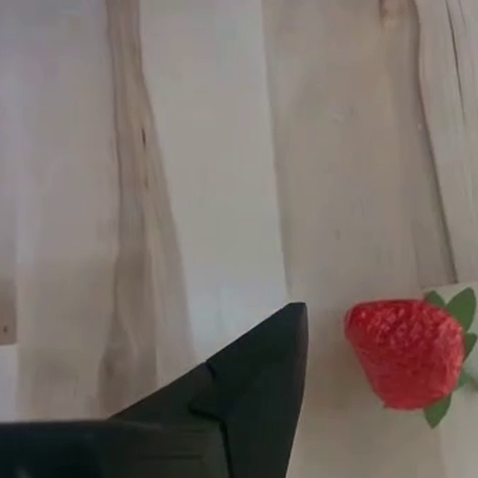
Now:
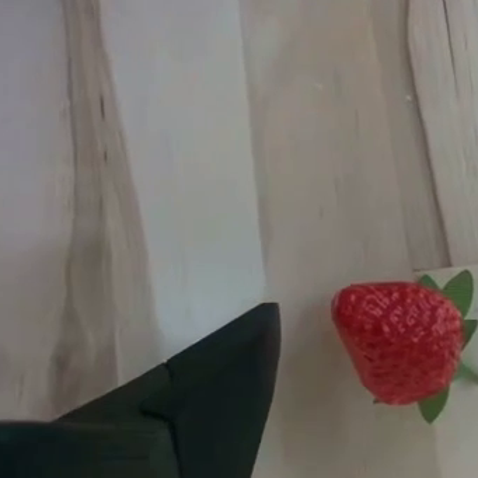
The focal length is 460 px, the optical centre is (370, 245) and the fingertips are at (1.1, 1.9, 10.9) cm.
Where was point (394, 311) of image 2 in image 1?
[400, 326]
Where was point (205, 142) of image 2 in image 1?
[233, 168]
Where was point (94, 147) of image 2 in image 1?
[137, 174]
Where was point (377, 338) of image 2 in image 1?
[385, 351]
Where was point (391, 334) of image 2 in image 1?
[397, 347]
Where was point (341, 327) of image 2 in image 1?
[353, 340]
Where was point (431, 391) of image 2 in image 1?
[434, 399]
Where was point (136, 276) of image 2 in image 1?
[174, 289]
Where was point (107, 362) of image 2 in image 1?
[148, 365]
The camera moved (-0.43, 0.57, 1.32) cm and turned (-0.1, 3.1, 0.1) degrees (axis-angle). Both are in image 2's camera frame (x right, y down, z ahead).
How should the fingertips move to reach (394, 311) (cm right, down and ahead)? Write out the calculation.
Same point in image 1: (400, 326)
Lens distortion: small
Without the rotation = (400, 326) rotated by (0.1, -3.1, -0.1) degrees = (375, 325)
Parallax in x = 375 - 394 = -19 px
Pixels from centre = 375 - 370 = 5 px
Depth = (focal length × move right - pixels from centre × move ahead) / parallax = (460 × (-0.43) - 5 × 1.32) / (-19) = (-197.8 - 6.6) / (-19) = -204.4 / (-19) = 10.8 cm
Right of the camera = (x - centre x) × depth / focal length = (394 - 370) × 10.8 / 460 = 0.6 cm
Down from the camera = (y - centre y) × depth / focal length = (311 - 245) × 10.8 / 460 = 1.5 cm
From the fingertips = (right, down, depth) - fingertips = (0.6, 1.5, 10.8) - (1.1, 1.9, 10.9) = (-0.5, -0.4, -0.1) cm
Would closing now pinch that exact spot? yes
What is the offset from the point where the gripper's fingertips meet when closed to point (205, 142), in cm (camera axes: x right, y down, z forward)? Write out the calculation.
Same point in image 1: (233, 168)
Lens distortion: small
Without the rotation = (233, 168) rotated by (0.1, -3.1, -0.1) degrees = (205, 166)
Parallax in y = 166 - 142 = 24 px
Pixels from centre = 166 - 245 = -79 px
Depth = (focal length × move down - pixels from centre × move ahead) / parallax = (460 × 0.57 - (-79) × 1.32) / 24 = (262.2 - (-104.28)) / 24 = 366.48 / 24 = 15.3 cm
Right of the camera = (x - centre x) × depth / focal length = (205 - 370) × 15.3 / 460 = -5.5 cm
Down from the camera = (y - centre y) × depth / focal length = (142 - 245) × 15.3 / 460 = -3.4 cm
From the fingertips = (right, down, depth) - fingertips = (-5.5, -3.4, 15.3) - (1.1, 1.9, 10.9) = (-6.6, -5.3, 4.4) cm
Would closing now pinch that exact spot? no
